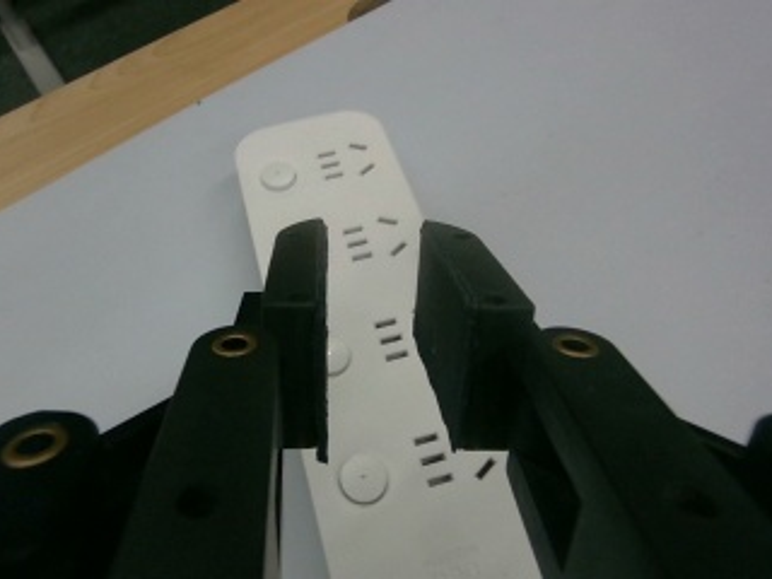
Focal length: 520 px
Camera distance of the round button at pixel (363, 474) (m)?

Approximately 0.158 m.

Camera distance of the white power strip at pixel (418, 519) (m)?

Approximately 0.151 m.

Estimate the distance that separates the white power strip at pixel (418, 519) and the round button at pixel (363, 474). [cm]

Approximately 2.0 cm.

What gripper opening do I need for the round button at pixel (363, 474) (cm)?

Approximately 1.4 cm.

